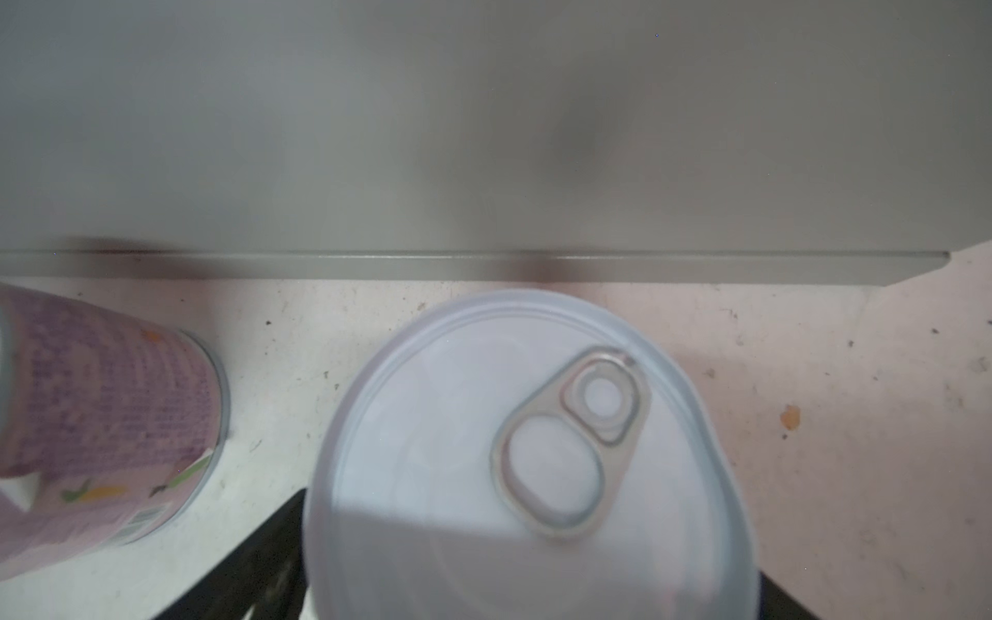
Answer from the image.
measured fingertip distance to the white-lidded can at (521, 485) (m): 0.040
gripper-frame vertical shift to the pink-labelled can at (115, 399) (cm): up 2.7
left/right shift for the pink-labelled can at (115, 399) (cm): left 9.2
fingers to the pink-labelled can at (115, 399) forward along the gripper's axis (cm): 1.0
